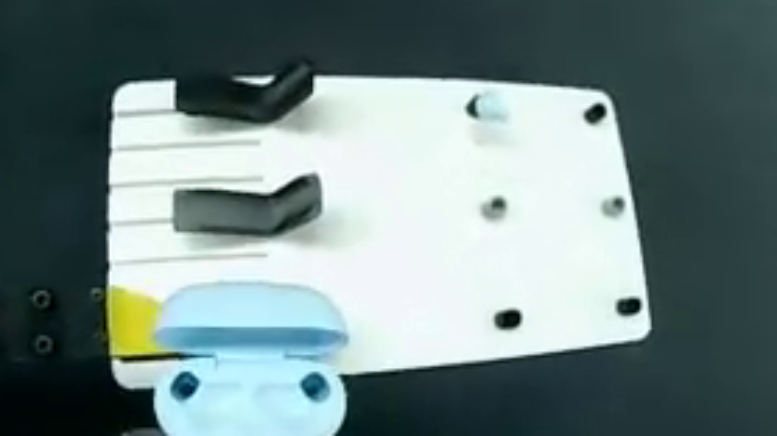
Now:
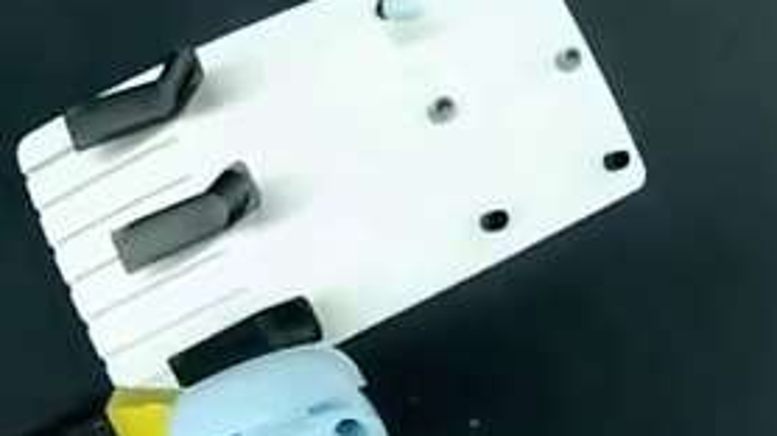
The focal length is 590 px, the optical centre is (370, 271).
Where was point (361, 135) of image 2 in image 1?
[420, 203]
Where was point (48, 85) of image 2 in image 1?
[165, 51]
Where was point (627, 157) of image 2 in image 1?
[638, 308]
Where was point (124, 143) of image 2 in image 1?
[215, 125]
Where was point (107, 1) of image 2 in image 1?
[245, 6]
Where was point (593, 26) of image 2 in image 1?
[643, 188]
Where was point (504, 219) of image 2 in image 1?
[517, 321]
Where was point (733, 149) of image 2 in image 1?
[734, 335]
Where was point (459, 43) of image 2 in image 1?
[528, 160]
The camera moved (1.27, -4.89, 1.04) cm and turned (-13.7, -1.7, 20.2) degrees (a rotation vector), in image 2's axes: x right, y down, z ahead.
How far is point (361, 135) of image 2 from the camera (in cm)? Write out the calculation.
Same point in image 1: (420, 203)
Lens distortion: small
Corrected for the turn = (420, 203) rotated by (13.7, 1.7, -20.2) degrees = (387, 38)
Parallax in y = 38 - 135 = -97 px
Pixels from centre = 38 - 271 = -233 px
Depth = (focal length * move down - pixels from centre * move ahead) / parallax = (590 * (-4.89) - (-233) * 1.04) / (-97) = (-2885.1 - (-242.32)) / (-97) = -2642.78 / (-97) = 27.2 cm
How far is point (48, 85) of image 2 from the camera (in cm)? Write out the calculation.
Same point in image 1: (165, 51)
Lens distortion: too large to triangulate
Depth by eye ~ 26.3 cm
